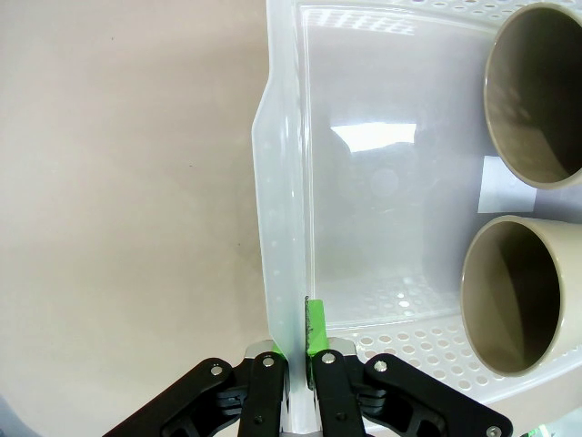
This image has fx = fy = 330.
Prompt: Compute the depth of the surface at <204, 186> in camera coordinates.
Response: 17.9 cm

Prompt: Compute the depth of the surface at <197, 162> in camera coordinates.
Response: 17.4 cm

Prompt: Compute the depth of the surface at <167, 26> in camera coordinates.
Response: 14.6 cm

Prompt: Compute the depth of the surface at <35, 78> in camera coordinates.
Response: 15.2 cm

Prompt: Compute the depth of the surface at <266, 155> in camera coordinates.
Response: 9.5 cm

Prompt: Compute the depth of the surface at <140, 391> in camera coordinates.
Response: 24.4 cm

